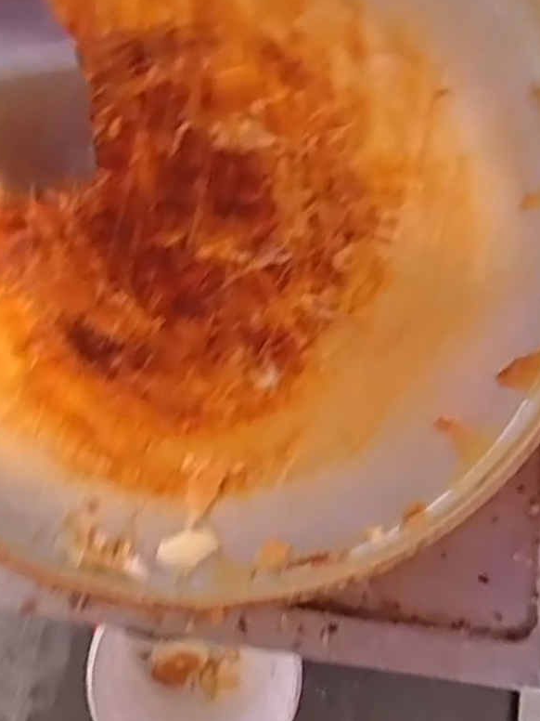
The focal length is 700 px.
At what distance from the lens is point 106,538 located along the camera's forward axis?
47.5cm

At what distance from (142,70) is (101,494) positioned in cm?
31.1

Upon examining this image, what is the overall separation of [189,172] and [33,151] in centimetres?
11.4

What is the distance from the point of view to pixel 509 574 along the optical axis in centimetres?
53.0

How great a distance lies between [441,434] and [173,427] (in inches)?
7.26

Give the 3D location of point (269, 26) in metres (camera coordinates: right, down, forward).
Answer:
(-0.001, -0.258, 0.517)

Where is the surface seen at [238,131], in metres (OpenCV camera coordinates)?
(-0.024, -0.174, 0.511)

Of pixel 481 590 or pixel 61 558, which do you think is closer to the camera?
pixel 61 558

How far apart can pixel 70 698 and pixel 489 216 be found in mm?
1093

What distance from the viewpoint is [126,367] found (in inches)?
19.29

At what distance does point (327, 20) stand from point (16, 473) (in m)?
0.402

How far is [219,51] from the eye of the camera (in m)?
0.513

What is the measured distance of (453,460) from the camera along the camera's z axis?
489 mm

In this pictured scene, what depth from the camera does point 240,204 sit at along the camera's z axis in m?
0.505

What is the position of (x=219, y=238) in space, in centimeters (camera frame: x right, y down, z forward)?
(-3.8, -9.1, 50.4)

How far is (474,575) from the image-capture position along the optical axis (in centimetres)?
52.8

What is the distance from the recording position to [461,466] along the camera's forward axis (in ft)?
1.603

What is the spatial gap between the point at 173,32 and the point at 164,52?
0.018 metres

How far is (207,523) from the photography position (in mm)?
486
